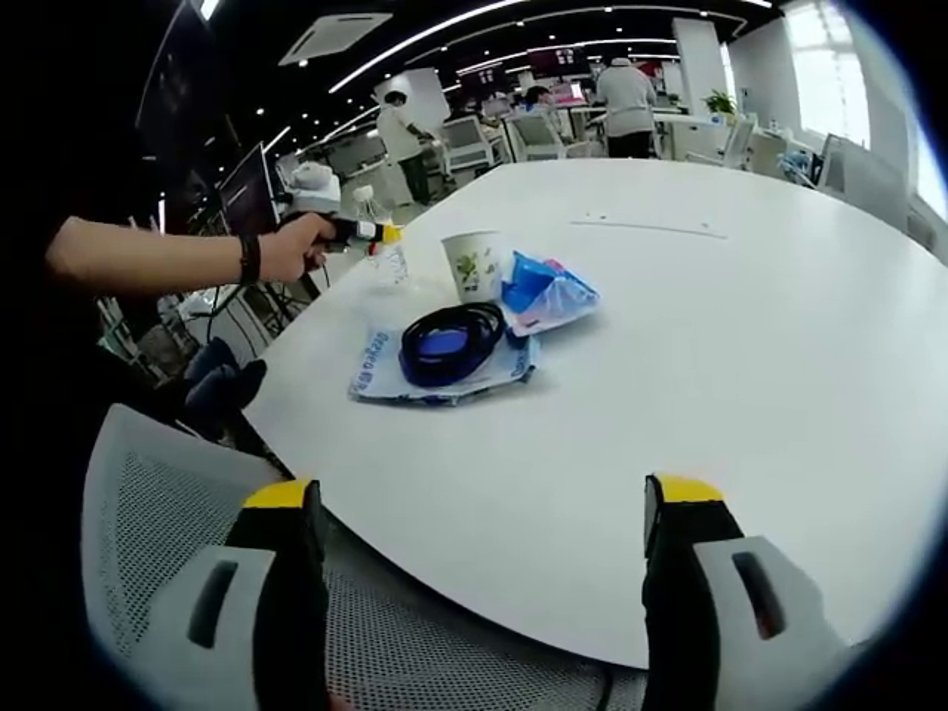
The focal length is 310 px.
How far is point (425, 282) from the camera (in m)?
0.488
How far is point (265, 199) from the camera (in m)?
0.520
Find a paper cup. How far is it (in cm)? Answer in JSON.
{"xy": [476, 252], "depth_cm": 33.5}
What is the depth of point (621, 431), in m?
0.222
